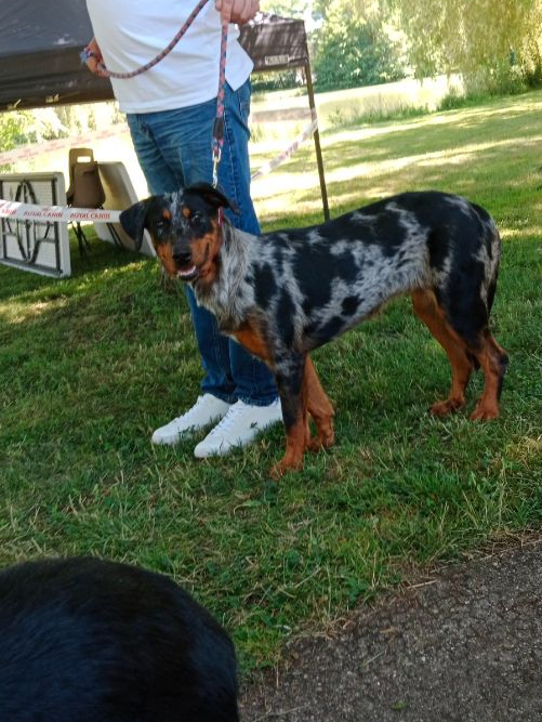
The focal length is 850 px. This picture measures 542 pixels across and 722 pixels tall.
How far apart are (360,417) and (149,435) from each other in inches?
44.7

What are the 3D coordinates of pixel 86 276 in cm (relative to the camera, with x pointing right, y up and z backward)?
(-202, 93, -946)

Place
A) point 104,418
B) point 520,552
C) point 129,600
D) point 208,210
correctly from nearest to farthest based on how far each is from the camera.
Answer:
point 129,600, point 520,552, point 208,210, point 104,418

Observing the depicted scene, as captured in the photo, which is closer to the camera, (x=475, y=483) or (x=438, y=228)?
(x=475, y=483)

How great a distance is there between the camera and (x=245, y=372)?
4.30 m

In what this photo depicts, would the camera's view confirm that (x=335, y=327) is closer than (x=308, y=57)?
Yes

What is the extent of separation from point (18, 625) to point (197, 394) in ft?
12.3

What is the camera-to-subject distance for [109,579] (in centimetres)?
148

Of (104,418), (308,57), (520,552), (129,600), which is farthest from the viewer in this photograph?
(308,57)

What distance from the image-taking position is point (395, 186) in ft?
38.8

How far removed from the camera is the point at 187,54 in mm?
3684

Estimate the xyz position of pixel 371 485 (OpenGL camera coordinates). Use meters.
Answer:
(0.42, -0.51, -3.51)

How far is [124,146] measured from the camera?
26225 mm

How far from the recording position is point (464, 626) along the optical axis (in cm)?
264

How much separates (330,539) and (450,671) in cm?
80

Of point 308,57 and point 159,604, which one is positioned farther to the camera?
point 308,57

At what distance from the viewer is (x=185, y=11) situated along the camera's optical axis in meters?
3.62

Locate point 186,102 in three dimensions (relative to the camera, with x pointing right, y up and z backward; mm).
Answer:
(-372, 1145, -3777)

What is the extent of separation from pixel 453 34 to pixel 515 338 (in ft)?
56.2

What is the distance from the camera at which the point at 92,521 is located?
3.67 metres

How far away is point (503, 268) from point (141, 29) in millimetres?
3651

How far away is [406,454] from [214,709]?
240cm

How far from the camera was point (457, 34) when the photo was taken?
19.9m
